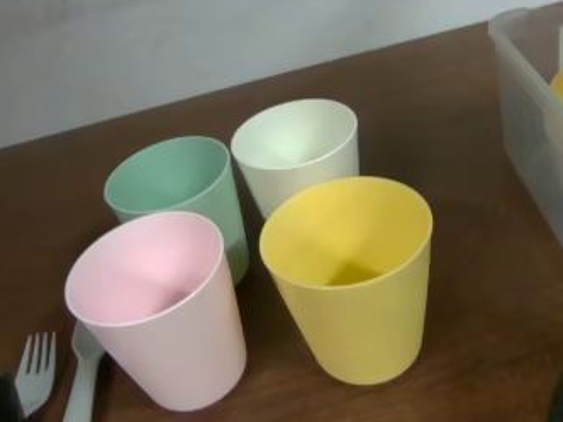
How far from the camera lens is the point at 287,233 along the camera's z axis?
27.5cm

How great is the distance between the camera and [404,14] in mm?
592

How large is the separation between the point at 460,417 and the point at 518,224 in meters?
0.141

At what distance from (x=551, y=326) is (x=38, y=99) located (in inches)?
22.03

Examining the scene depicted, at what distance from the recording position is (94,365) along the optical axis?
32.9 centimetres

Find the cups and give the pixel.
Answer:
[346, 280]

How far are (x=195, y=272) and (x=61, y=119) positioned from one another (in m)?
0.410

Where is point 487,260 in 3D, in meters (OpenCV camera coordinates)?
(0.123, 0.029, 0.326)

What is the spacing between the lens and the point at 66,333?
36.5cm

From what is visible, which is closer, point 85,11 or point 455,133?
point 455,133

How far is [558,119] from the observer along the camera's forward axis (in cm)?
26.4

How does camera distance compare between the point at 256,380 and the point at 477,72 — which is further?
the point at 477,72

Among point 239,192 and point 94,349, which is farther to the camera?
point 239,192

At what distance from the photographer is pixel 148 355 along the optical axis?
0.252 meters

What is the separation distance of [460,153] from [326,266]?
18.0 cm

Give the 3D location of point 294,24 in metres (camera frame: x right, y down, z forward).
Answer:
(0.014, -0.201, 0.590)

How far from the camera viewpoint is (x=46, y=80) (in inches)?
23.80

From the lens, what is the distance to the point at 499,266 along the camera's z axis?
320 mm
